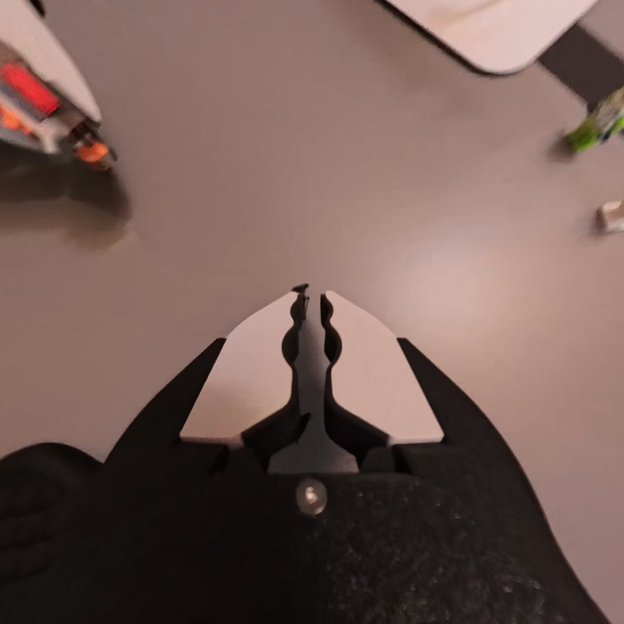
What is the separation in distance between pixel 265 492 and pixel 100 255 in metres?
0.21

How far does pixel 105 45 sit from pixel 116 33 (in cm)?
1.4

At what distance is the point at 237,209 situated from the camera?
0.623 feet

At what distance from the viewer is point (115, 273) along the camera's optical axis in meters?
0.19

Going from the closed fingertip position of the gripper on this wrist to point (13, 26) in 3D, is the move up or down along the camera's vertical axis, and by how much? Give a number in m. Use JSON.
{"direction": "up", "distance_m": 0.120}

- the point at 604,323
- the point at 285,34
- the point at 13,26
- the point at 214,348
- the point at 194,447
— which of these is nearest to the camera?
the point at 194,447

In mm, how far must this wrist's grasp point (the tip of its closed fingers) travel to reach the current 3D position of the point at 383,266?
64

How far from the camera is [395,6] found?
0.668 feet

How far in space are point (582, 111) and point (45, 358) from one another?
413 millimetres

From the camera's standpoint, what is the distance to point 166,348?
17.7 cm

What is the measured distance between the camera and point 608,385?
16.0cm

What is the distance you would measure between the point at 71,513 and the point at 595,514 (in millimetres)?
296

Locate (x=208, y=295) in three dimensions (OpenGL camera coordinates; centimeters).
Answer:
(-7.2, 1.2, -18.1)

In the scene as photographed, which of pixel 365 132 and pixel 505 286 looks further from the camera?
pixel 365 132

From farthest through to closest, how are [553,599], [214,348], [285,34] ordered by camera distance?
[285,34], [214,348], [553,599]

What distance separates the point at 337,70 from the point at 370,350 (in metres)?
0.23

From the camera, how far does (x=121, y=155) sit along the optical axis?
0.20m

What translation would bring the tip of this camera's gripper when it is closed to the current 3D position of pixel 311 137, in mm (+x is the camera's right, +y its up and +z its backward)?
(0, 122, -51)

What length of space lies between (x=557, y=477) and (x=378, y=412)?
0.17 meters

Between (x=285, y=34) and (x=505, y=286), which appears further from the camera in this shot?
(x=285, y=34)

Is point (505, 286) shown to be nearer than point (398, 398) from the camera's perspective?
No

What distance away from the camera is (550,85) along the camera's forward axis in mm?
190

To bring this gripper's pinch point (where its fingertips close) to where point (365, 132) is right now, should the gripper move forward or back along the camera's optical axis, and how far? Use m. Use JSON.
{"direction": "forward", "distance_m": 0.049}

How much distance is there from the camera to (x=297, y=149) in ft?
0.64

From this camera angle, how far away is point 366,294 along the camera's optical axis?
0.577 ft

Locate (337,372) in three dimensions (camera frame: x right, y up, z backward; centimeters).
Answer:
(0.8, -1.9, -8.1)

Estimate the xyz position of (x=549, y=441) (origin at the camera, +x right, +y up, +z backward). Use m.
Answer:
(0.143, -0.078, -0.157)
